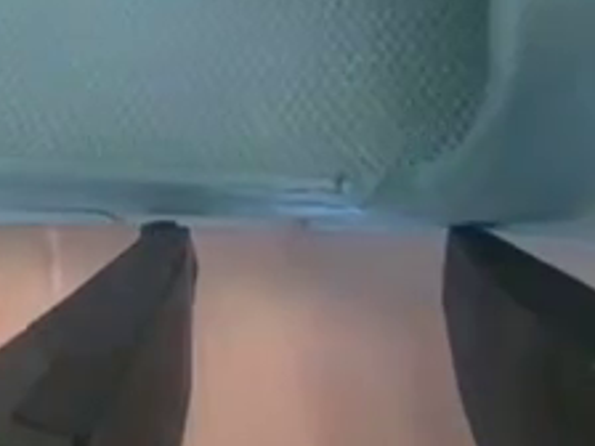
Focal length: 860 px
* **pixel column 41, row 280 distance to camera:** 12.7 centimeters
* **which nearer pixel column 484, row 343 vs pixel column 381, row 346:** pixel column 484, row 343
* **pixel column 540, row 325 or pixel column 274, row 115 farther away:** pixel column 274, row 115
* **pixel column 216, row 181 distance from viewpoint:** 12.1 centimeters
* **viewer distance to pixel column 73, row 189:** 12.1 centimeters
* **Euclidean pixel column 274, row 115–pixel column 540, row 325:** 5.9 centimeters
